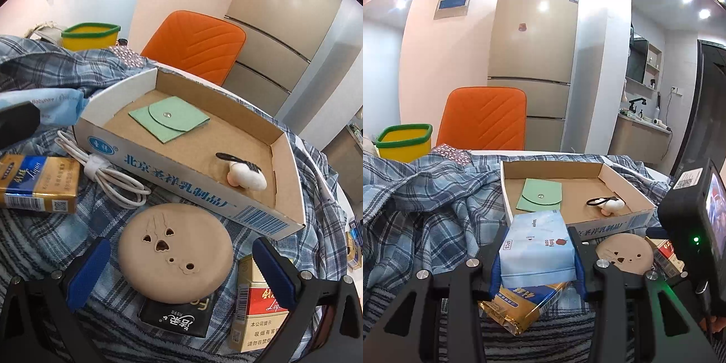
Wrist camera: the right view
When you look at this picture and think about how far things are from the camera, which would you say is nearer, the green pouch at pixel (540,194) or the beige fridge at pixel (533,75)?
green pouch
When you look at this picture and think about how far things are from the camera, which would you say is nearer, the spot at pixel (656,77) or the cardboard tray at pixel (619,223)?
cardboard tray at pixel (619,223)
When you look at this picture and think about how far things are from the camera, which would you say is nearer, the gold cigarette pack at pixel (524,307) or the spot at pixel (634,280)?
spot at pixel (634,280)
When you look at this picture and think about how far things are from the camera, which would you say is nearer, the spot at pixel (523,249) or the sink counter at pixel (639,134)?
spot at pixel (523,249)
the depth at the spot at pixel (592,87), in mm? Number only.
1170
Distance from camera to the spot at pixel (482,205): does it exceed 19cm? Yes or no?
Yes.
